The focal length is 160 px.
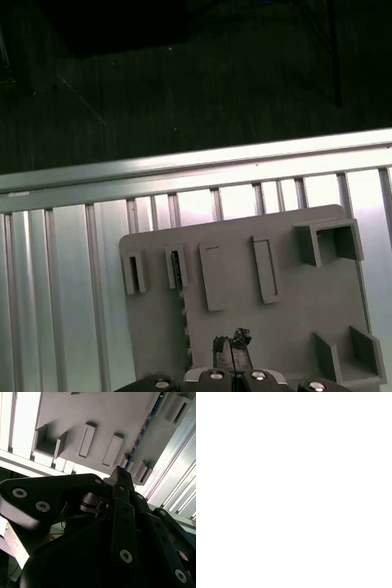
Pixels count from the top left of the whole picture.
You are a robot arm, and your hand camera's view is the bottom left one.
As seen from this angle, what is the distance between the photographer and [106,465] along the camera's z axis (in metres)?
0.28

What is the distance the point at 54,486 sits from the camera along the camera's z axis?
91 mm

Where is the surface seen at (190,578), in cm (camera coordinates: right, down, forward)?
(3.9, 3.8, 6.5)

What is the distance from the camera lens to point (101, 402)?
23.6cm

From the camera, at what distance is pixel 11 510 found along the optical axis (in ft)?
0.24

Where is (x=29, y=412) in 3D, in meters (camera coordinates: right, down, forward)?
(-0.108, -0.122, 0.260)

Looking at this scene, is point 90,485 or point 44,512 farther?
point 90,485

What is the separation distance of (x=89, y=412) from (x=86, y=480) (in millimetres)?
177

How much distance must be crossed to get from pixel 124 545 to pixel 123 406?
224 mm

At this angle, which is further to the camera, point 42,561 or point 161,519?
point 161,519

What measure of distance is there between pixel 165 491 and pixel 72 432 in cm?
20.6

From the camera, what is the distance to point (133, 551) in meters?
0.07

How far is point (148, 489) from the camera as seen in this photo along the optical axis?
0.32 metres

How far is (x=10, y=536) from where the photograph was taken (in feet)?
0.25

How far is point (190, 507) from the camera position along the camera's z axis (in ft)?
1.08

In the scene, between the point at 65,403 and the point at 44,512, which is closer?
the point at 44,512

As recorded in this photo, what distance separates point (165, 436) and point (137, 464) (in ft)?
0.21
